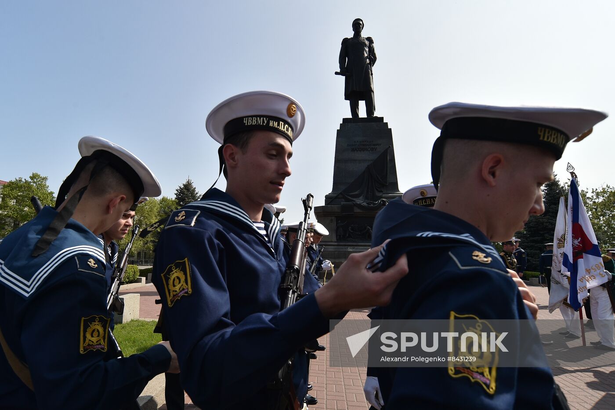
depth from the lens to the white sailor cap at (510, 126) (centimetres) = 77.5
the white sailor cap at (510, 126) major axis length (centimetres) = 29.9
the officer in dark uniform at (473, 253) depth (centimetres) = 71.0
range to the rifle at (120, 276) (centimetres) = 216.5
